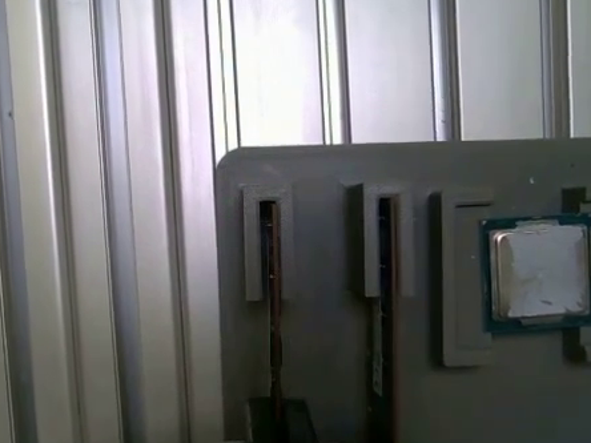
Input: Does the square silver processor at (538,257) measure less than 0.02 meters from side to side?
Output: No.
